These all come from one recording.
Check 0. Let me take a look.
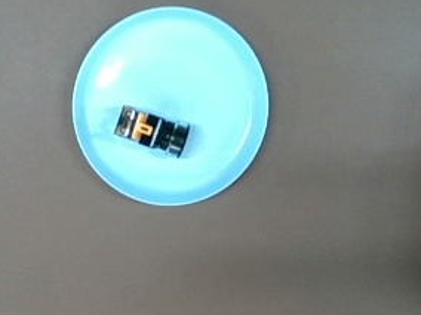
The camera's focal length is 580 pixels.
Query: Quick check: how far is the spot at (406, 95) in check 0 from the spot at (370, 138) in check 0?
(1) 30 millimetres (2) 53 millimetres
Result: (2)
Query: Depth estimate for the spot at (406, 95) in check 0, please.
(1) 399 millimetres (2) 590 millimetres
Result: (2)
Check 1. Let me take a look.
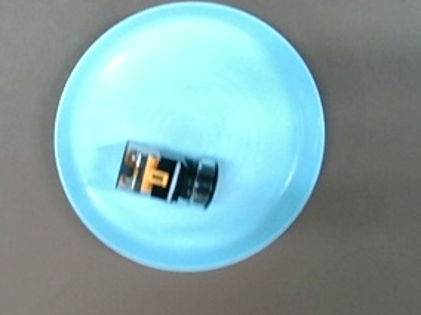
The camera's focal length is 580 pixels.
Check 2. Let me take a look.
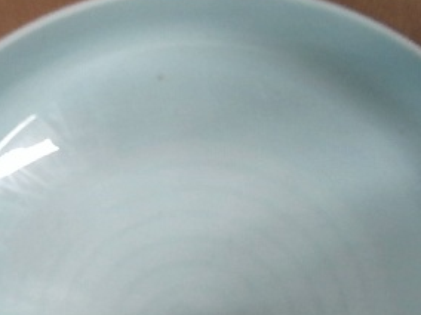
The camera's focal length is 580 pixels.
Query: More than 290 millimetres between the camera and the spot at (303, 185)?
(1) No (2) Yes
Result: (1)
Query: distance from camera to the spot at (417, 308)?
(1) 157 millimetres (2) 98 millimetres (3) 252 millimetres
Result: (1)
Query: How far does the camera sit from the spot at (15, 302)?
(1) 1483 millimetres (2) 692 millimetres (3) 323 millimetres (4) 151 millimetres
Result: (4)
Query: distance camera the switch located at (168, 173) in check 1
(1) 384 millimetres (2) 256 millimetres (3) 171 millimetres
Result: (1)
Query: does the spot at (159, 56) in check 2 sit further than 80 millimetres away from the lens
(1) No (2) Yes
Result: (2)
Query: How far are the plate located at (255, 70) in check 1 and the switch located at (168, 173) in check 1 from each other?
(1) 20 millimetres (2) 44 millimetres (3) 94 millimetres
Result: (3)
